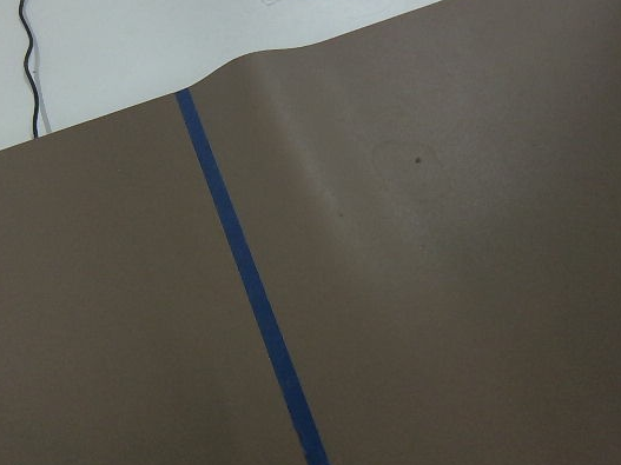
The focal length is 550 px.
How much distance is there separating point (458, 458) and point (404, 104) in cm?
21.3

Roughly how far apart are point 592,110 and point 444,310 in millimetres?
167

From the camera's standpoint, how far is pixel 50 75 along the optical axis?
528mm

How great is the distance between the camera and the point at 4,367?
29.4 cm

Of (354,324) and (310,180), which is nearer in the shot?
(354,324)

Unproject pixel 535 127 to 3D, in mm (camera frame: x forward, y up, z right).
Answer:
(346, 66, 140)

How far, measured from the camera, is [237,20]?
550 mm

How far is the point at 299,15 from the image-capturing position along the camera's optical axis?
0.549 metres

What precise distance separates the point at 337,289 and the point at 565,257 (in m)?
0.126

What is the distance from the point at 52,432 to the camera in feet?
0.911

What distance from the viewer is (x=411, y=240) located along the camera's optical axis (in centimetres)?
31.6

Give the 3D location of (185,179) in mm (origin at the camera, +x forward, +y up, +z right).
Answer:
(341, 33, -79)

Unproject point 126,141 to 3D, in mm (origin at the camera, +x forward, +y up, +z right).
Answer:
(356, 60, -121)

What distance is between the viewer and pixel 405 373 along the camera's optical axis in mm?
283

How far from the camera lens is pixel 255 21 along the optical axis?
0.547m

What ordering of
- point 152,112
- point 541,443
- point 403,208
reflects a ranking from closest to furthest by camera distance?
point 541,443 → point 403,208 → point 152,112

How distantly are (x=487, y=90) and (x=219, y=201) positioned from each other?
189mm

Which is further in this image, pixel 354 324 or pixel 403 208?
pixel 403 208

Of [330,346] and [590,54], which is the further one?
[590,54]

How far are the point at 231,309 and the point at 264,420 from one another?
2.44 inches

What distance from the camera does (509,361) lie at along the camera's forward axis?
0.930 ft

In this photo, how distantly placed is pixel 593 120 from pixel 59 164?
341mm

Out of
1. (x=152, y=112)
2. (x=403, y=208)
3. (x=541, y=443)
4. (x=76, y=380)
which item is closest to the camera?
(x=541, y=443)
